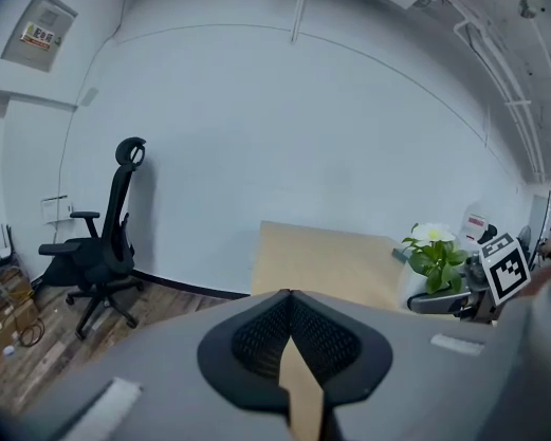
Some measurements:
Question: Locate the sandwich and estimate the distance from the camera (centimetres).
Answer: This image doesn't seem to have a sandwich in it.

Question: How far off is the plant from whoever took this picture? Reply in plain English.
Answer: In camera coordinates, the plant has a depth of 17.0 cm.

